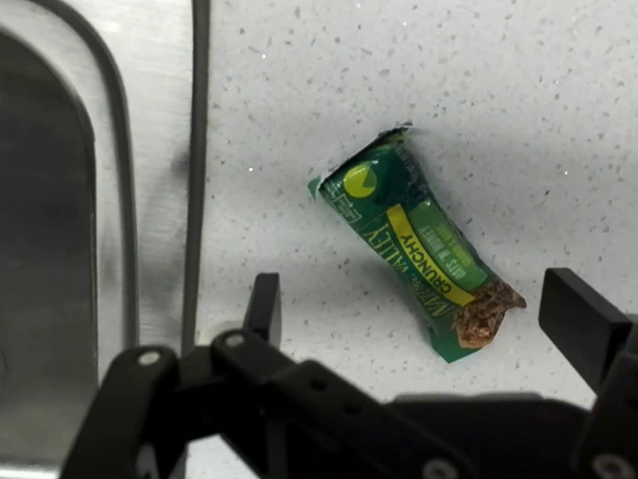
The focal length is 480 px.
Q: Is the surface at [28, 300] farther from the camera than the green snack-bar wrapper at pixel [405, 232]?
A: Yes
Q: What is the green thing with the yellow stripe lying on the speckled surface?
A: It is a crunchy granola bar wrapper, torn open with a brown piece showing at one end.
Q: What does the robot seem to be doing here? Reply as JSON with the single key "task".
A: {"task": "reaching for an item on the counter, apparently to pick it up"}
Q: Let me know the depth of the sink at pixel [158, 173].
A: 8.7 inches
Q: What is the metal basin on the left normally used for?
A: It is a sink, normally used for washing things such as dishes and hands.
